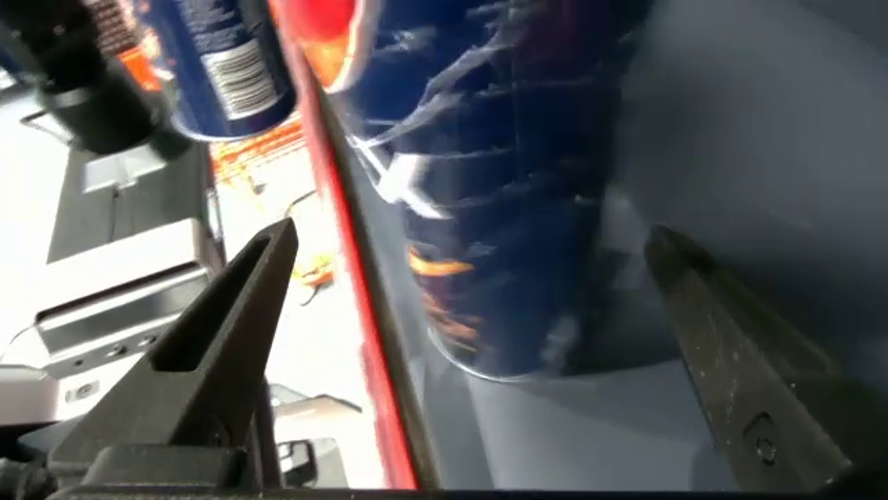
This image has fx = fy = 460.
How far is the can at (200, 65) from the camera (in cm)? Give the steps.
Real size ≈ 5.9 cm
Edge pixels: (158, 79), (278, 40)
Apparent size = √((278 − 158)² + (79 − 40)²) = 126 px
Distance = focal length × real size / apparent size = 460 × 5.9 / 126 = 21.5 cm
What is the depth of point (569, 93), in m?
0.070
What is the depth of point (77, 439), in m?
0.065
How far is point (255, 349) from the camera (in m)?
0.095
